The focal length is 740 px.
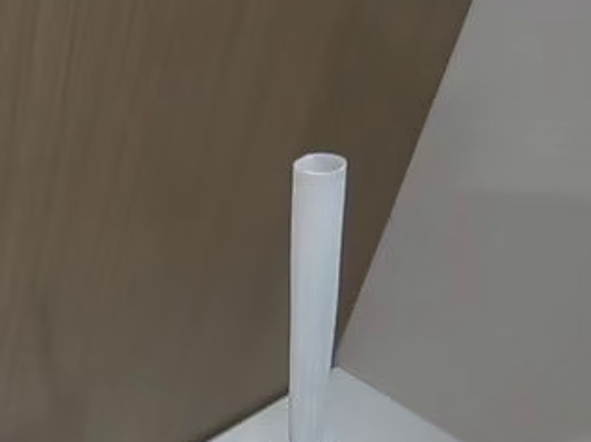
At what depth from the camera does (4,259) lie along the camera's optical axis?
266 millimetres

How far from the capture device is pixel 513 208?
55.7 centimetres

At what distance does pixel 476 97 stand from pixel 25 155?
38.6 centimetres

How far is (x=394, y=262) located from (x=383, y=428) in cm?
14.1

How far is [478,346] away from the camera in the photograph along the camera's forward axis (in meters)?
0.596

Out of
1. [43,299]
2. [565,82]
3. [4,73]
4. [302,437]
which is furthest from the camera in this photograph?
[565,82]

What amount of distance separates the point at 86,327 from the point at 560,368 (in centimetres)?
38.3

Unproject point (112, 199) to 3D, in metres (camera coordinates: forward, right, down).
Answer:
(0.301, -0.075, -0.008)

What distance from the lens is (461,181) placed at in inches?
22.67

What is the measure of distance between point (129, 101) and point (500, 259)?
14.65 inches

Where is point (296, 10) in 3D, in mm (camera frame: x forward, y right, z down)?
(353, 0, -98)

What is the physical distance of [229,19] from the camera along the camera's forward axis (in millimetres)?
314

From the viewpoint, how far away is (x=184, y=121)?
318mm

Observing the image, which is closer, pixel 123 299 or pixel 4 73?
pixel 4 73

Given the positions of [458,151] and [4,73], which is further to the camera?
[458,151]

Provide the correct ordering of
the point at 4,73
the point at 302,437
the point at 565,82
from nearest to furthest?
the point at 302,437 → the point at 4,73 → the point at 565,82

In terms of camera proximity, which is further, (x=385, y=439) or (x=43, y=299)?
(x=385, y=439)

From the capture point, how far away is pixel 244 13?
32.1 cm

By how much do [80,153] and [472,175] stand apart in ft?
1.204

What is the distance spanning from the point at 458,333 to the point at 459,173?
132 mm

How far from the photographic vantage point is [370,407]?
2.069 feet

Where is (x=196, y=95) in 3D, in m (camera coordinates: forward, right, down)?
(0.316, -0.042, -0.053)

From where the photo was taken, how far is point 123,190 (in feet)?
1.002
